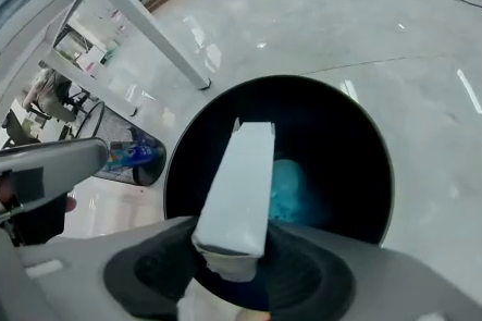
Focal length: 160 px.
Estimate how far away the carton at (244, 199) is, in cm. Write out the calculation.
Real size ≈ 3.7 cm
Edges: (210, 187), (269, 208)
Size in pixels = √((269 - 210)² + (208 - 187)²) = 63 px
Depth = focal length × real size / size in pixels = 160 × 3.7 / 63 = 9.4 cm
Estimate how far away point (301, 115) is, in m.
0.193
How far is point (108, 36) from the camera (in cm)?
238.3
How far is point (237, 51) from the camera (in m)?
0.639
